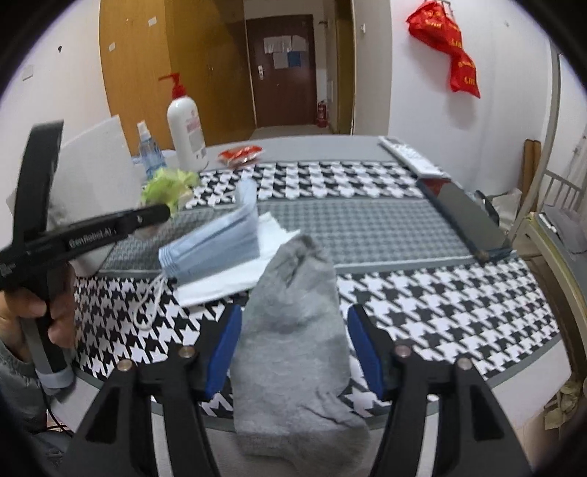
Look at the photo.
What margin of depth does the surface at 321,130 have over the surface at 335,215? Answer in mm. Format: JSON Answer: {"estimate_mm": 2846}
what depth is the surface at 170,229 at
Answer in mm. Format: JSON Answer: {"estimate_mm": 253}
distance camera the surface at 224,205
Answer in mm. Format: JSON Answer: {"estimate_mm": 281}
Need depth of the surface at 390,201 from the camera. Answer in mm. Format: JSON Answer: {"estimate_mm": 265}
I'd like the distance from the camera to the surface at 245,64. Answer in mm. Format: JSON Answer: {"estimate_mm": 2454}
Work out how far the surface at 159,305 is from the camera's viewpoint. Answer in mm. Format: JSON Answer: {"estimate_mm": 174}
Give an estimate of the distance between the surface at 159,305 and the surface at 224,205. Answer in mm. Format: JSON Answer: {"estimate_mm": 155}
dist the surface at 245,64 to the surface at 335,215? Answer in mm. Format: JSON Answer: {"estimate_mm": 3596}
